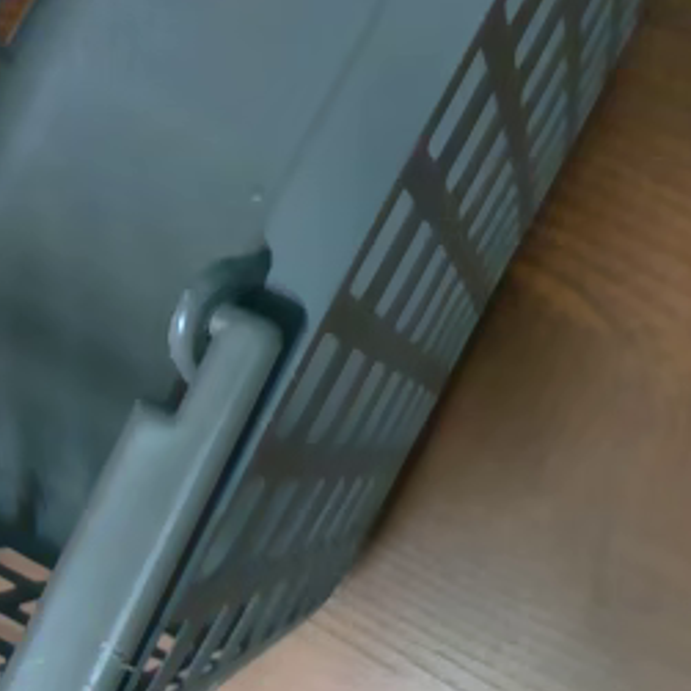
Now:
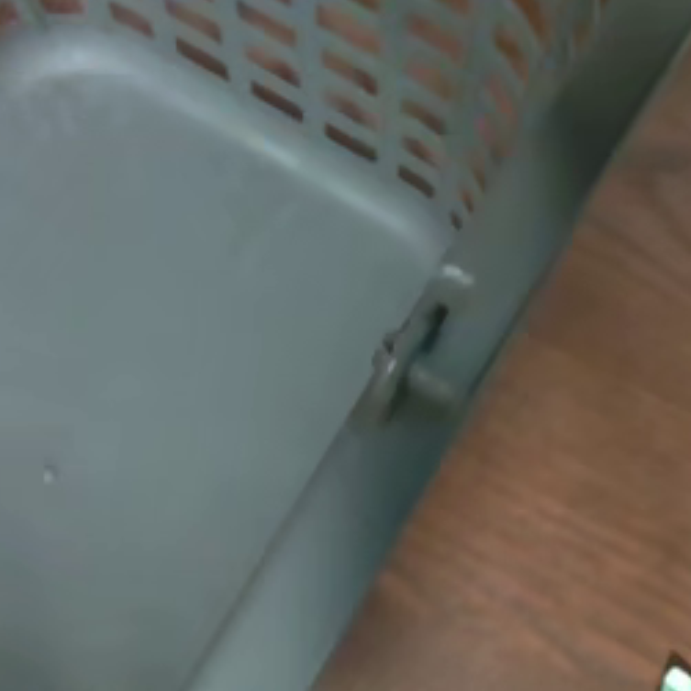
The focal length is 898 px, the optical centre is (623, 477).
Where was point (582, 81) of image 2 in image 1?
out of view
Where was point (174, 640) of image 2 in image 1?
hidden
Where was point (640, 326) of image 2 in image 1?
out of view
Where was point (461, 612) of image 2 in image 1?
[640, 334]
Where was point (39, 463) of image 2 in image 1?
[248, 189]
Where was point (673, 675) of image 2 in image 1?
out of view
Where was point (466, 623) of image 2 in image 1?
[646, 344]
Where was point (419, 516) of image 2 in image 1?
[598, 238]
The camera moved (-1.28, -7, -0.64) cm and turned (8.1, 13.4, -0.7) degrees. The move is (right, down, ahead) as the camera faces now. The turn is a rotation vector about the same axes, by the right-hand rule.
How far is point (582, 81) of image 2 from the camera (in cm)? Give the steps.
Match in image 1: out of view, so can't triangulate
Depth ≈ 16.7 cm
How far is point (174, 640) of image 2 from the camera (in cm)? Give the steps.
Match in image 1: hidden, so can't triangulate
Depth ≈ 36.4 cm
